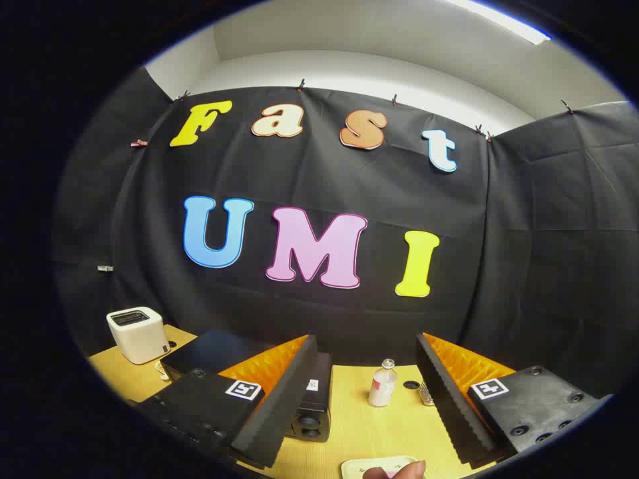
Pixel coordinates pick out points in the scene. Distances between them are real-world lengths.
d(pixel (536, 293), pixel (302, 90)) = 150 cm
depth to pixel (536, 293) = 50 cm
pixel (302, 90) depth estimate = 85 cm
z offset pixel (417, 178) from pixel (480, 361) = 76 cm
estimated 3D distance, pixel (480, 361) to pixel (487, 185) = 116 cm
